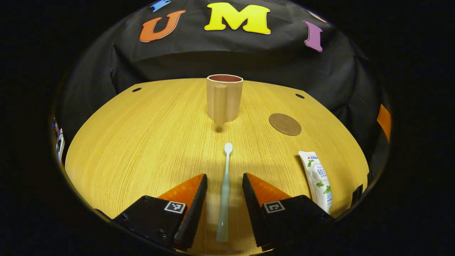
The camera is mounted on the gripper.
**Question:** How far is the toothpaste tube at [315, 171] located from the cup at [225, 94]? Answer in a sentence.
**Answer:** It's about 0.205 meters.

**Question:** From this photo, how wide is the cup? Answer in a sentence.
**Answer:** It's about 0.067 meters across.

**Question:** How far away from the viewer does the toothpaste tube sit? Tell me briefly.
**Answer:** 0.128 meters.

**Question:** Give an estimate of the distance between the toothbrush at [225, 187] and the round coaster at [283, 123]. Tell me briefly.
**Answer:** Looks like 0.215 meters.

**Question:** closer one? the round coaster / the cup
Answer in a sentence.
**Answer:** The cup is nearer the lens.

